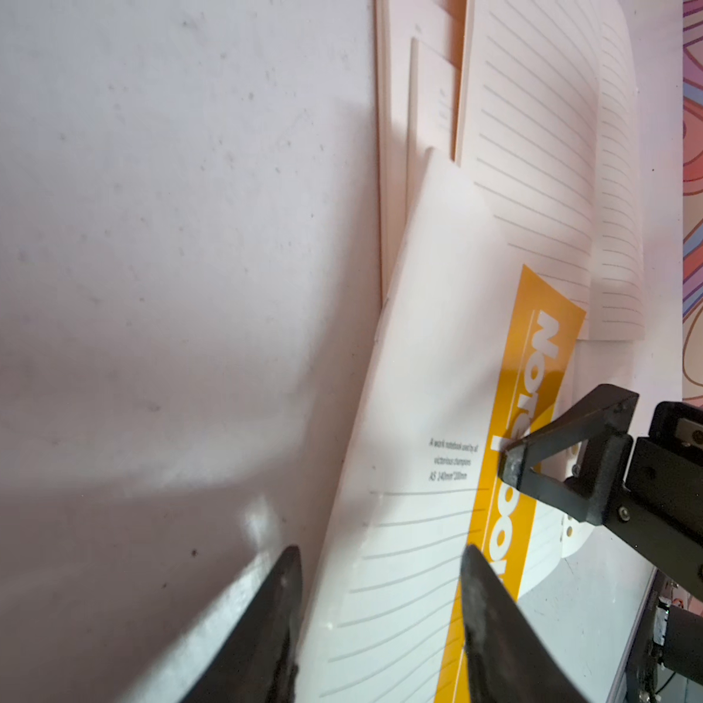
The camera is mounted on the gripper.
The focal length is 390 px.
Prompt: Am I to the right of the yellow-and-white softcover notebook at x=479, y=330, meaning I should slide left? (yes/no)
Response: No

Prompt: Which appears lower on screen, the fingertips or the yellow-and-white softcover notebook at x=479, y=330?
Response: The fingertips

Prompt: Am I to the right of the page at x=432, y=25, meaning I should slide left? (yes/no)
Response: No

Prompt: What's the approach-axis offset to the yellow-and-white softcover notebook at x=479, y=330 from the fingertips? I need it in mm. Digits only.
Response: 71

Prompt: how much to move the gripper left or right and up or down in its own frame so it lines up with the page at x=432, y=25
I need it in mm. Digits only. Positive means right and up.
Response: 18, 119

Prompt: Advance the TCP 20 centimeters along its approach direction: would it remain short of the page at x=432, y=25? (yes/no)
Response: No

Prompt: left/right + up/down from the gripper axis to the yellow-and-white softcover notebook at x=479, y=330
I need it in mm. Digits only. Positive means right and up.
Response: 38, 26

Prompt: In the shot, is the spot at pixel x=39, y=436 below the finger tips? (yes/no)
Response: No

